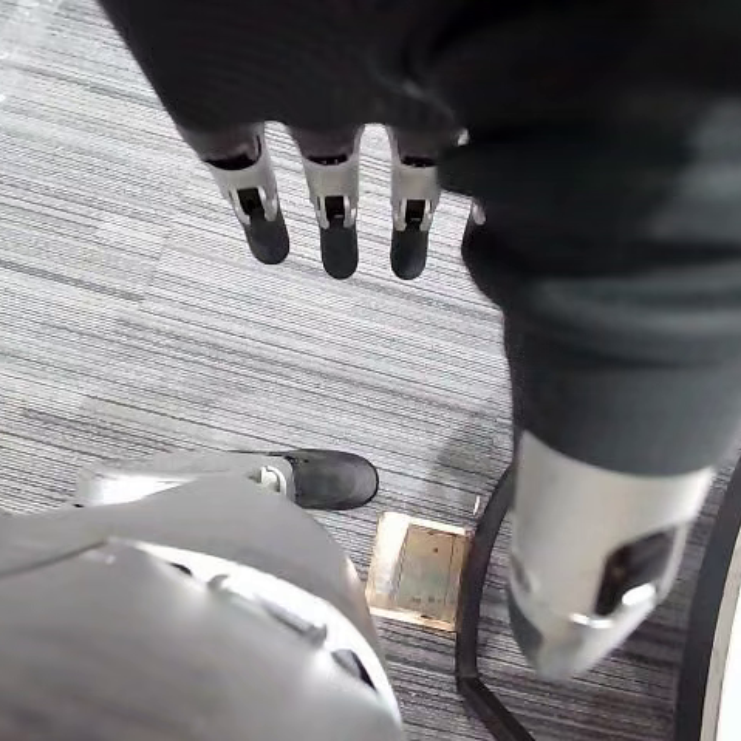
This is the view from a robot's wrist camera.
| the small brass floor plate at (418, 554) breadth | 10.2 cm |
